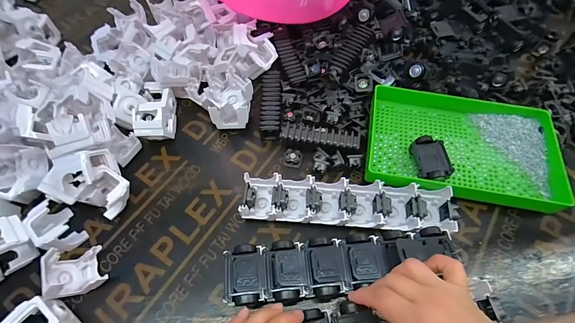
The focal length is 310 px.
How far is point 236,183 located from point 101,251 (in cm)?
18.6

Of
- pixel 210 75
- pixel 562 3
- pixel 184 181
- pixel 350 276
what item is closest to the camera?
pixel 350 276

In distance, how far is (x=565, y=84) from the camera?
1.577 feet

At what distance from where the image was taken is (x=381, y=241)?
1.135 feet

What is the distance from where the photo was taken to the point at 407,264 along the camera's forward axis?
0.931 ft

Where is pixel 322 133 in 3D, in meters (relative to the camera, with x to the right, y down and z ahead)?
(0.050, -0.040, 0.438)

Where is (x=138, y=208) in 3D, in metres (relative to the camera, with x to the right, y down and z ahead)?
(-0.201, 0.063, 0.418)

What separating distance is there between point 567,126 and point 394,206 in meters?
0.291

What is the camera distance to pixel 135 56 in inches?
19.74

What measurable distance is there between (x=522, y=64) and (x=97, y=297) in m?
0.730

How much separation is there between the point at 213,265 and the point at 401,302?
0.222 m

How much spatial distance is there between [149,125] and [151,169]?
0.063 metres

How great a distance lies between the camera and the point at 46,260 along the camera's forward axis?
34.2 centimetres

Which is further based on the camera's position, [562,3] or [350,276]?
[562,3]

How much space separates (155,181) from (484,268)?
17.25 inches

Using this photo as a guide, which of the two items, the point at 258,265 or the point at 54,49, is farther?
the point at 54,49

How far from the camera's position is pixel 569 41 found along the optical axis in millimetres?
557

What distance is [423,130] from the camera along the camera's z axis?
447 millimetres

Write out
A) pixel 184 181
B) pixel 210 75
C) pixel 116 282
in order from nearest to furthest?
1. pixel 116 282
2. pixel 184 181
3. pixel 210 75

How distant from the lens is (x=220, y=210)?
1.358ft

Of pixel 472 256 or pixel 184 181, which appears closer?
pixel 472 256

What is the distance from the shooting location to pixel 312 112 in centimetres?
46.3

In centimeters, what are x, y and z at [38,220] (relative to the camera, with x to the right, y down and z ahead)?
(-30.2, 7.2, 37.6)
